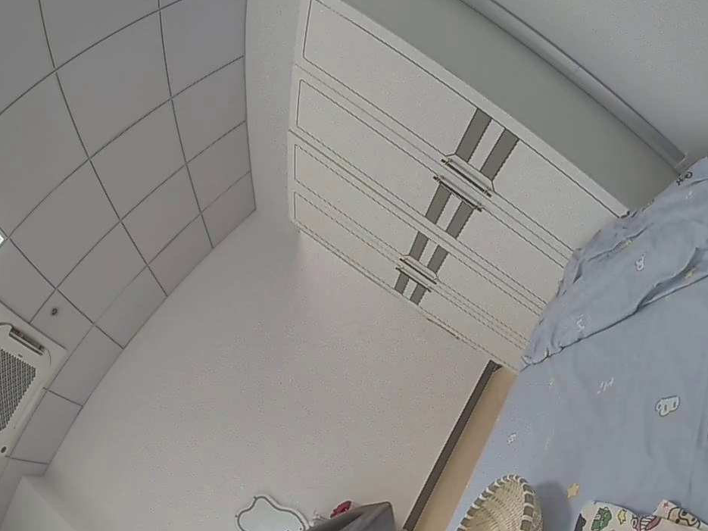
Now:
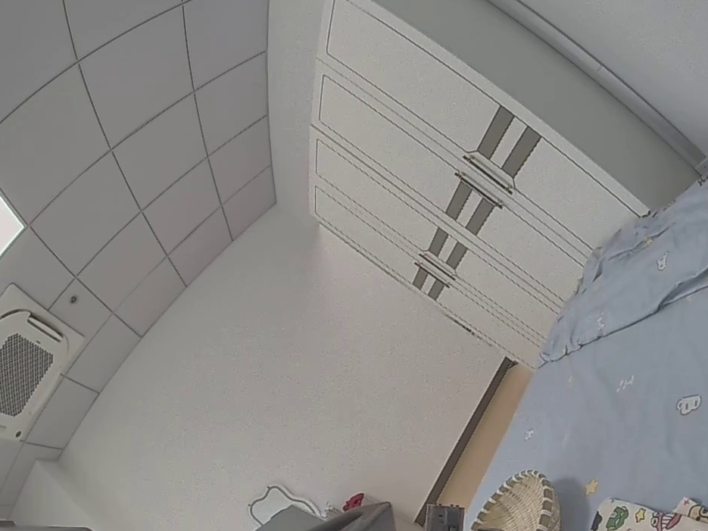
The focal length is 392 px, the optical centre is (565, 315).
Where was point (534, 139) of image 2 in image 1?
[512, 142]
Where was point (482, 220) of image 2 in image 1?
[462, 223]
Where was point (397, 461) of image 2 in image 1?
[384, 467]
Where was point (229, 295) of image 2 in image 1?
[210, 303]
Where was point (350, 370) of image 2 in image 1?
[334, 377]
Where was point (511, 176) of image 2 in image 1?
[490, 178]
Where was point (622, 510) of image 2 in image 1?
[606, 511]
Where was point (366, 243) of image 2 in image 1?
[347, 248]
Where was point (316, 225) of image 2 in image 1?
[296, 231]
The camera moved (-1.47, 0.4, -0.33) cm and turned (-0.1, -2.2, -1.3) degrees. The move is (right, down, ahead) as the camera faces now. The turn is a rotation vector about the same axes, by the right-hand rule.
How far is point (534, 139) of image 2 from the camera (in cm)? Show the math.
Same point in image 1: (512, 142)
Lens distortion: too large to triangulate
Depth by eye ≈ 133.0 cm
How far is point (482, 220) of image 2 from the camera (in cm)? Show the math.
Same point in image 1: (462, 223)
Lens distortion: small
With the camera's turn undone = (462, 223) rotated by (0.1, 2.2, 1.3) degrees = (480, 221)
Disparity in x = 480 − 482 = -2 px, too small to triangulate
Depth by eye ≈ 175.1 cm
